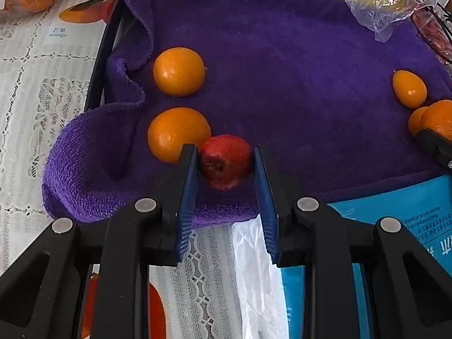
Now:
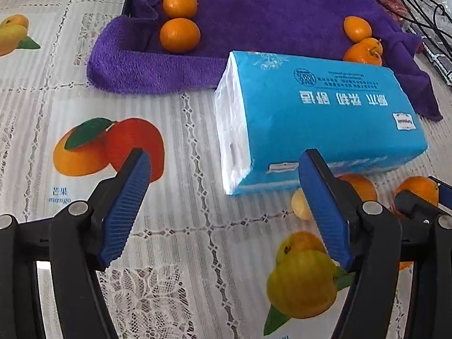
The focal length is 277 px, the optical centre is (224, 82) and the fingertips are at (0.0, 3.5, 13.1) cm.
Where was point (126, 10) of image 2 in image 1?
[96, 85]
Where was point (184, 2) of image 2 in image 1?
[184, 71]
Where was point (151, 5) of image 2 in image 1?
[136, 71]
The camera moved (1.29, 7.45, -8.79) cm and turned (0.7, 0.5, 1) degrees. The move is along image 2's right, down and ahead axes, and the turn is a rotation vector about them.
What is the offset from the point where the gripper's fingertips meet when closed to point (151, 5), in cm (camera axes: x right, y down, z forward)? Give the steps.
Same point in image 1: (136, 71)
Lens distortion: small
Corrected for the turn = (136, 71) rotated by (-0.7, -0.5, -1) degrees = (133, 76)
Shift in y = 76 - 5 = 71 px
Pixels from centre = 76 - 82 = -6 px
Depth = (focal length · move down - pixels from centre · move ahead) / shift = (277 · 7.45 - (-6) · (-8.79)) / 71 = (2063.65 - 52.74) / 71 = 2010.91 / 71 = 28.3 cm
Right of the camera ≈ -7.9 cm
Down from the camera ≈ -8.4 cm
Offset = (right, down, depth) - fingertips = (-7.9, -8.4, 28.3) - (0.0, 3.5, 13.1) = (-7.9, -11.9, 15.2) cm
Between the fingers? no
